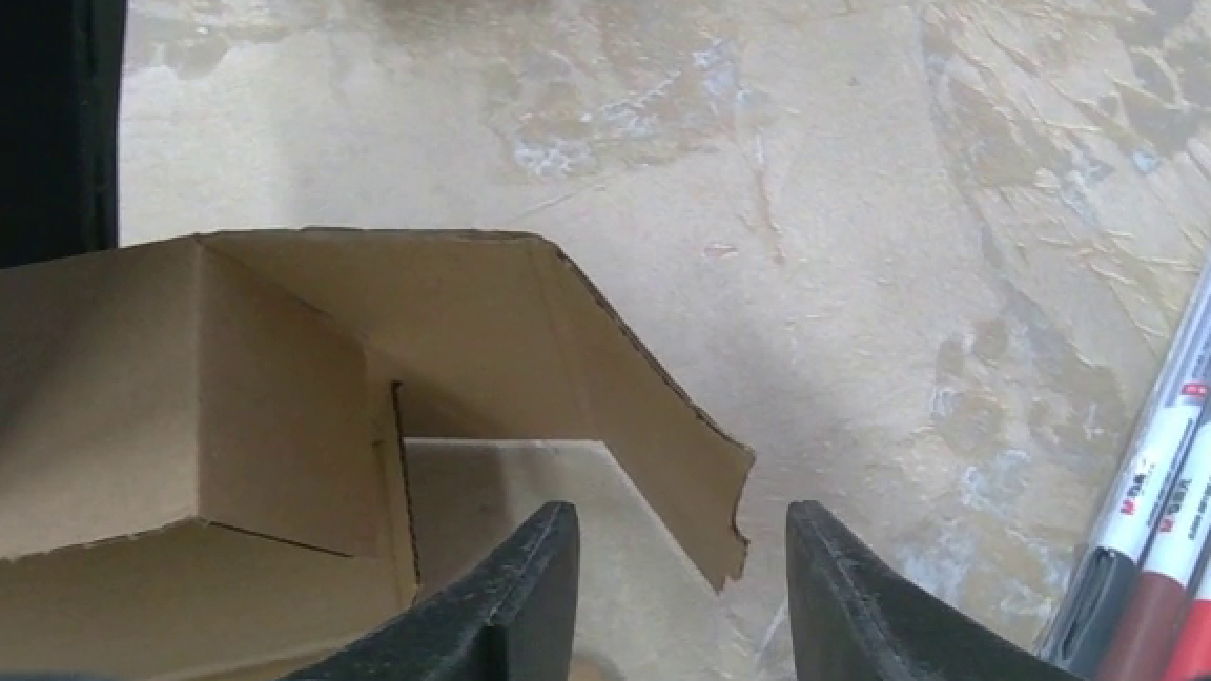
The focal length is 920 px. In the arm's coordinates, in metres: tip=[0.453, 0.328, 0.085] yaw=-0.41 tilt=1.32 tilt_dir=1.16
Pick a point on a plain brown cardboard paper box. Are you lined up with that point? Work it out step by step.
Plain brown cardboard paper box: at (169, 387)
Where the gripper would land, going straight down: (682, 613)
Gap right in the image ≈ -0.073 m
Gap up in the image ≈ 0.011 m
Image right, in the arm's axes = (cos(yaw), sin(yaw)) = (cos(-0.41), sin(-0.41)) = (0.917, -0.399)
Image up, in the arm's axes = (-sin(yaw), cos(yaw)) = (0.399, 0.917)
Move = gap right × image right + gap up × image up = -0.073 × (0.917, -0.399) + 0.011 × (0.399, 0.917) = (-0.063, 0.039) m
Target = tip + move = (0.453, 0.328) + (-0.063, 0.039) = (0.390, 0.367) m
Distance to move = √((-0.063)² + 0.039²) = 0.074 m
Lined up (within 0.02 m)? 0.074 ≥ 0.02, so no
